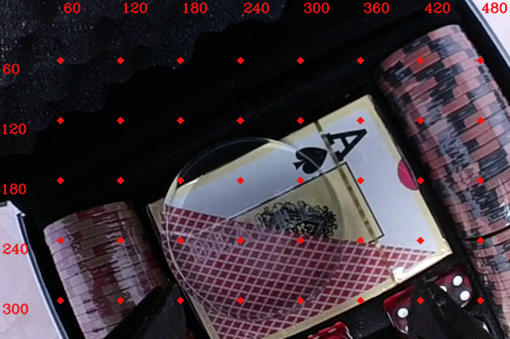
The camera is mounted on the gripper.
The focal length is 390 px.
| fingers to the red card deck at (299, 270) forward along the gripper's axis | 2.4 cm. |
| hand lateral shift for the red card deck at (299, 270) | 0.2 cm to the right. |
